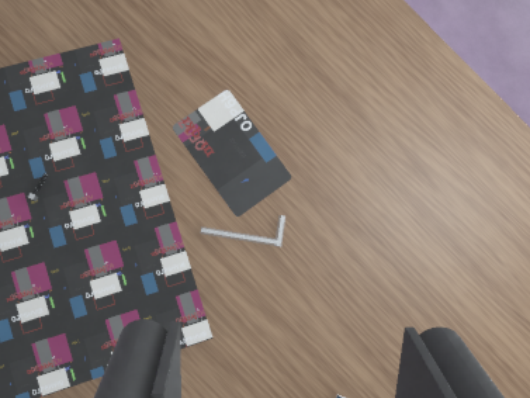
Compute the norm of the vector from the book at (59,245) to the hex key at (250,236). 13.8 cm
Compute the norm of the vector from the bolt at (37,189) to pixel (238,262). 15.3 cm
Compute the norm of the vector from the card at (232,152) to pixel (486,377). 34.0 cm
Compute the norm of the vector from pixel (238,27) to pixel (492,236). 26.3 cm
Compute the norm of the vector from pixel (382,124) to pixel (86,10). 24.7 cm
